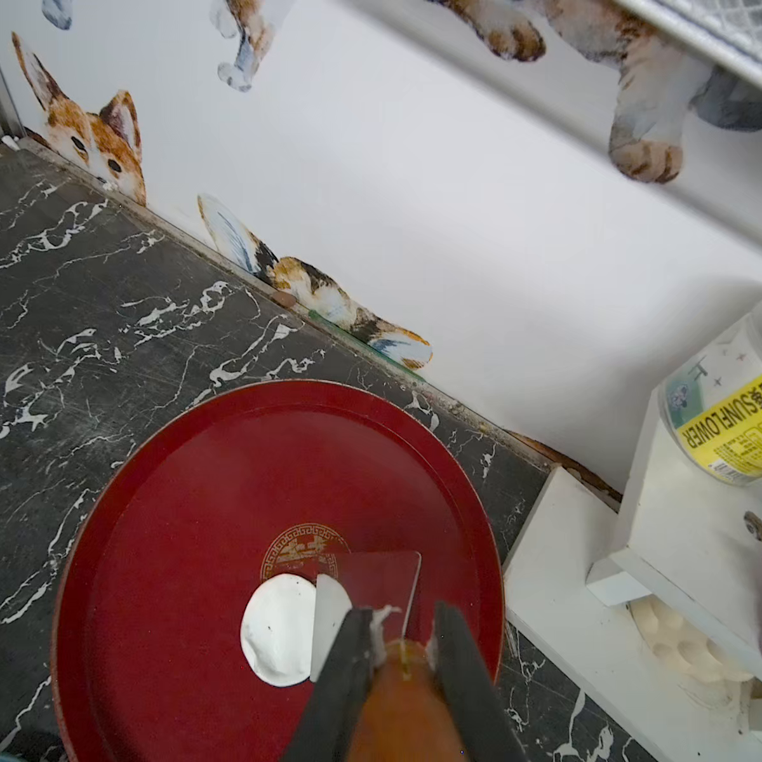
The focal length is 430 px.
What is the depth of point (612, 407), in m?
0.410
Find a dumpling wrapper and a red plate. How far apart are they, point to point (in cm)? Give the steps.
Dumpling wrapper: pixel (274, 626), depth: about 30.3 cm
Red plate: pixel (183, 514), depth: about 32.8 cm
Difference across the image: about 10.3 cm
Depth difference = 32.8 - 30.3 = 2.5 cm
Straight-line distance = sqrt(difference across the image^2 + depth difference^2) = sqrt(10.3^2 + 2.5^2) = 10.6 cm
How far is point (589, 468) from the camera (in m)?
0.466
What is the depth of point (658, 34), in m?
0.241
